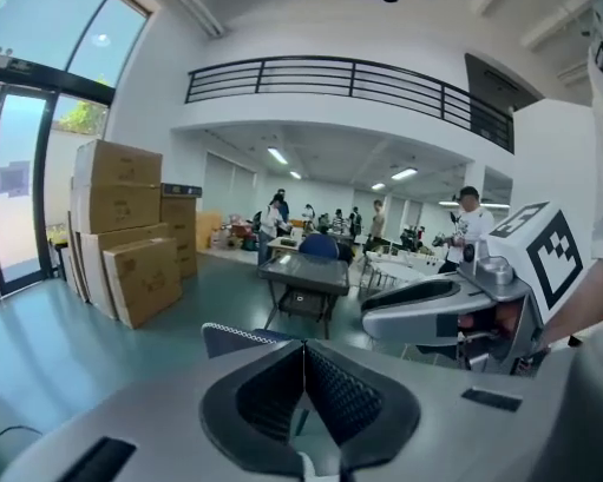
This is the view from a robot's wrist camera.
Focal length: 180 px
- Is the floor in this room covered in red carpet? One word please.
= No
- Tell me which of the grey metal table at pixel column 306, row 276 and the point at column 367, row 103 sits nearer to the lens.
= grey metal table at pixel column 306, row 276
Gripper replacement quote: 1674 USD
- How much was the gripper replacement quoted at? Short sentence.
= The gripper replacement was quoted at 1674 USD.
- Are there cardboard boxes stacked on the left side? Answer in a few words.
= Yes, a stack of them.
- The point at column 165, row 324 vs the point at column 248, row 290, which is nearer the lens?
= point at column 165, row 324
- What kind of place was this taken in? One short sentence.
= It's a large indoor workspace with white walls and an upper balcony.
